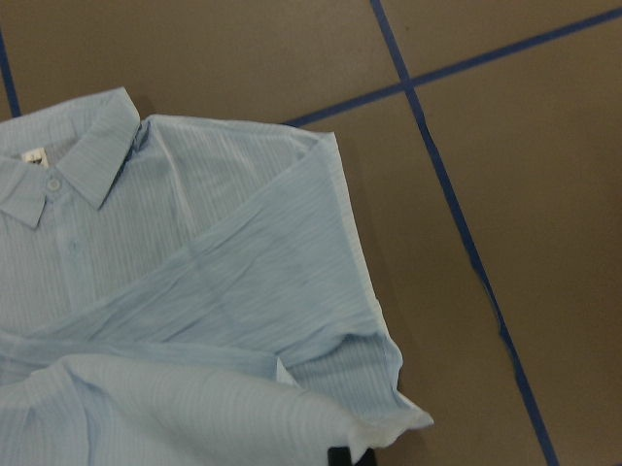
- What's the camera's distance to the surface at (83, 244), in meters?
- That's 0.447 m.
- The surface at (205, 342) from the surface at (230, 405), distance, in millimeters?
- Just about 194 mm.
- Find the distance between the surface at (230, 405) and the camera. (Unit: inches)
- Close to 9.6 in.
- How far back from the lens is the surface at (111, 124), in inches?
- 18.2 in, roughly.
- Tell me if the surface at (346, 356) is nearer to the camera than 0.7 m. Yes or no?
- yes
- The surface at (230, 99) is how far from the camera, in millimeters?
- Close to 467 mm.
